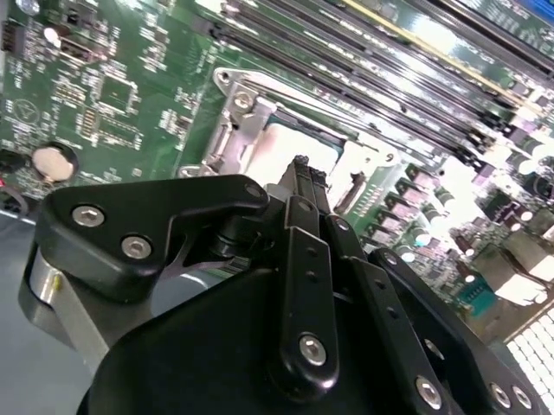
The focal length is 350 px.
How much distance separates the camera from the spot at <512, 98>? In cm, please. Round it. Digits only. 15
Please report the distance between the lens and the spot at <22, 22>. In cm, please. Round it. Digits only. 15
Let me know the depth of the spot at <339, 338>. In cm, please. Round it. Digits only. 8
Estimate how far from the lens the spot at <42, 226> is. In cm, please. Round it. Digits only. 7
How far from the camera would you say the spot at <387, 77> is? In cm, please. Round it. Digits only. 16
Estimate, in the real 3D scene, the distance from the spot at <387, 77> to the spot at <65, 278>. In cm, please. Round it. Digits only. 15
